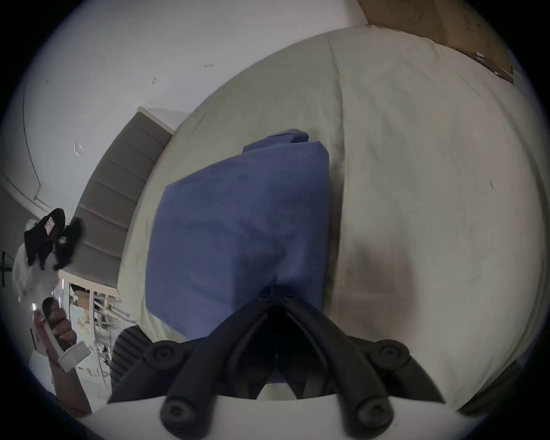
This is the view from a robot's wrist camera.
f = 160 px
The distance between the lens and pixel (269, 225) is 0.106m.
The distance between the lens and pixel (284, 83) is 0.249m.
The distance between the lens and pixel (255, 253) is 0.106m.
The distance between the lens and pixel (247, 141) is 0.214m.
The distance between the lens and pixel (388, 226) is 0.088m.
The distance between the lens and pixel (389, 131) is 0.106m.
